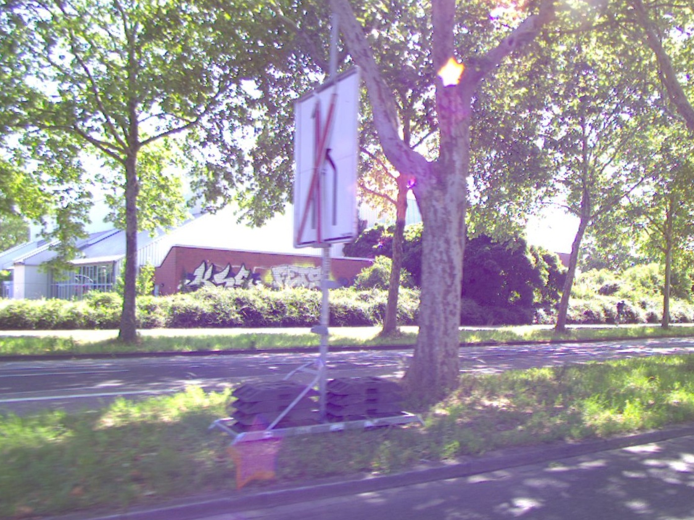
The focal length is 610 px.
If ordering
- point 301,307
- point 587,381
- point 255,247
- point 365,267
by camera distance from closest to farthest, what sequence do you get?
point 587,381 < point 301,307 < point 255,247 < point 365,267

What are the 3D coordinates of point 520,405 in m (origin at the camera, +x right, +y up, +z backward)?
(2.03, -1.64, -7.00)

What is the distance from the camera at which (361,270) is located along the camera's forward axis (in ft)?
126

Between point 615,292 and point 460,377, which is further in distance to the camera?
point 615,292

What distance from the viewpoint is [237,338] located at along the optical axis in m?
18.7

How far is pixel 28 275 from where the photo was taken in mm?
44468

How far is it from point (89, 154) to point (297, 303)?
11.4 m

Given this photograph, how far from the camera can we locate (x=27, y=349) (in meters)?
14.9

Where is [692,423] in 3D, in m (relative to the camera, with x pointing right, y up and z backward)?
(4.07, -1.85, -7.03)

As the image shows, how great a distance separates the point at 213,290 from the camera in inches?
1127

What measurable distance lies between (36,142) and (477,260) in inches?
1086

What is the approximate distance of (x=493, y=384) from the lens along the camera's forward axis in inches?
330

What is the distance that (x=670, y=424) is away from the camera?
7.02m

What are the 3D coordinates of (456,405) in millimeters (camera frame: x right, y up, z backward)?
(1227, -1577, -6755)

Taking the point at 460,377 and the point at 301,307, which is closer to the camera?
the point at 460,377

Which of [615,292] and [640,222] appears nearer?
[640,222]

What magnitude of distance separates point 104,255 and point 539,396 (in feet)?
110

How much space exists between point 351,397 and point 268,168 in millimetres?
15465

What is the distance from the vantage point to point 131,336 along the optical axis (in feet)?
59.5

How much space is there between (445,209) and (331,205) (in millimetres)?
2616

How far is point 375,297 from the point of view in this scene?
32.7m

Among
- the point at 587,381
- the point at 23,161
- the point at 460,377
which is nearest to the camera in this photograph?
the point at 460,377

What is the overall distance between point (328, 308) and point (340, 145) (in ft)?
81.3
